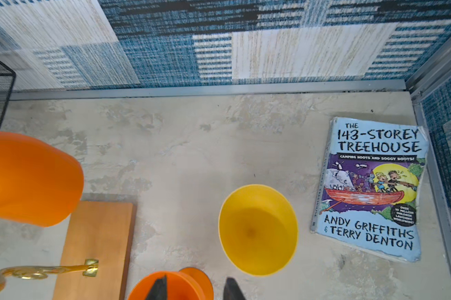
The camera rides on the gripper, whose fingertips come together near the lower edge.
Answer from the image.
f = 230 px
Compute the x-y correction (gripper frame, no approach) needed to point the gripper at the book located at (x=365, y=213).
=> 25.5 centimeters to the right, 13.1 centimeters down
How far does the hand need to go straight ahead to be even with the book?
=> roughly 22.2 centimeters
